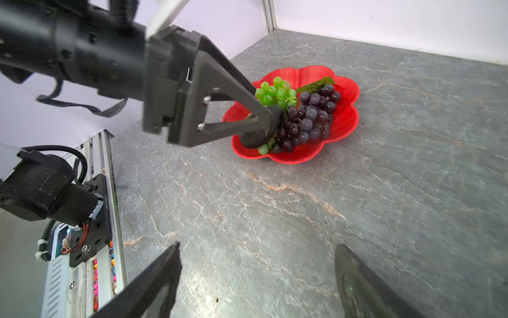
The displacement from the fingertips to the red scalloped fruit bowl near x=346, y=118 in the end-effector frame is 15.2 cm right, 0.3 cm up and 22.3 cm forward.
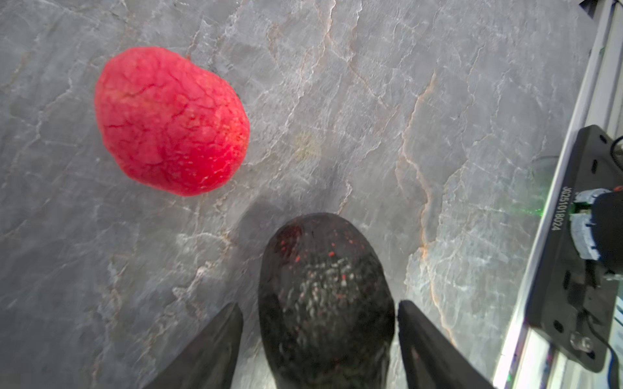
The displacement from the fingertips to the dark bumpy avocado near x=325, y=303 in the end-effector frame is 0.5 cm right, 2.2 cm up and 1.0 cm back.
